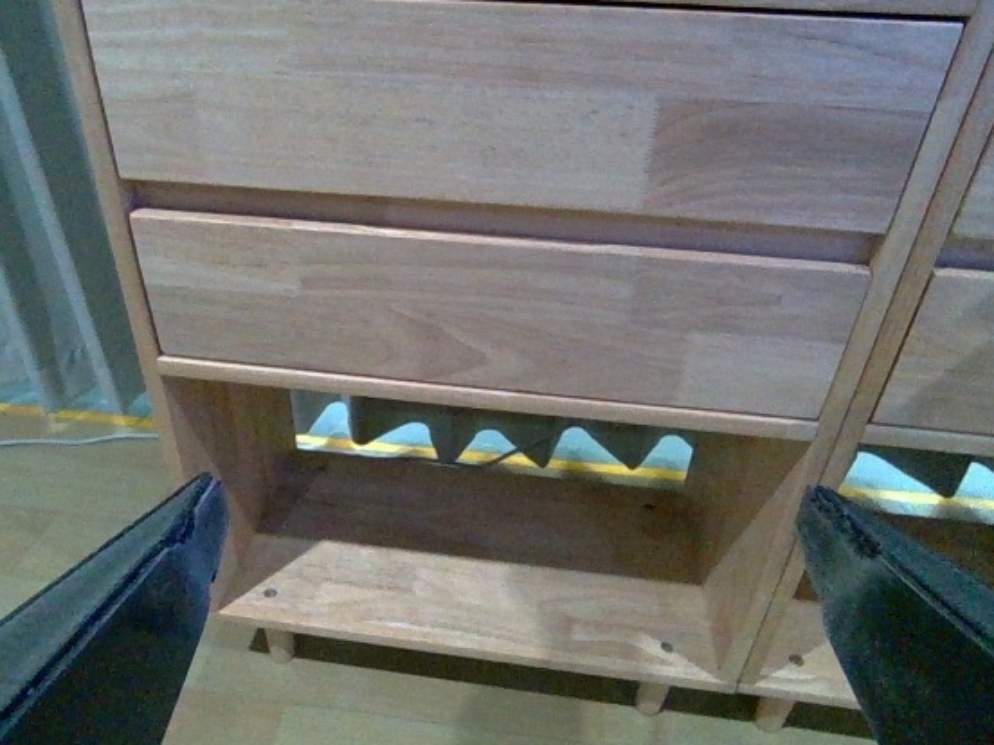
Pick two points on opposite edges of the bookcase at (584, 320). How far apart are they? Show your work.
Actual size ≈ 61.1 cm
Edges: (131, 319), (927, 321)
Apparent size = √((927 - 131)² + (321 - 319)²) = 796 px
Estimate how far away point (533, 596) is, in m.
0.82
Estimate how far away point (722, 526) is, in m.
0.78
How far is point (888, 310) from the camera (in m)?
0.50
